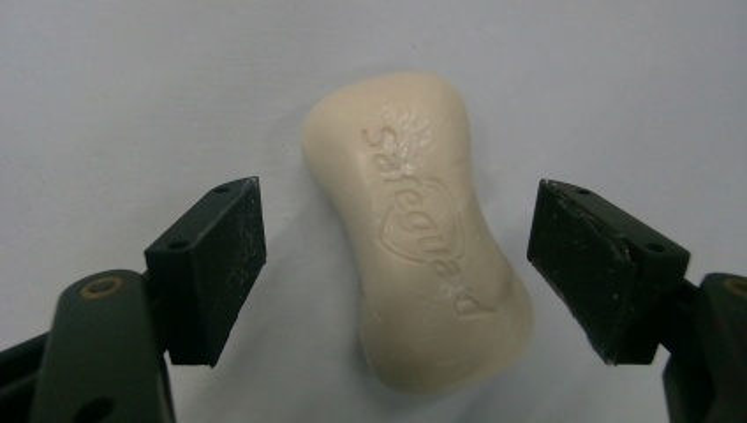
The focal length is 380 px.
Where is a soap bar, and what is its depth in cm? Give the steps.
Position in the image: (446, 318)
Edges: (365, 81), (466, 384)
Size in the image = sqrt((466 - 365)**2 + (384 - 81)**2) = 319 px
Physical size ~ 8.9 cm
Distance = focal length * physical size / size in the image = 380 * 8.9 / 319 = 10.6 cm
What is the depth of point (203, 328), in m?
0.07
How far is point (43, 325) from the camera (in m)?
0.12
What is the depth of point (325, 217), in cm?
13.2
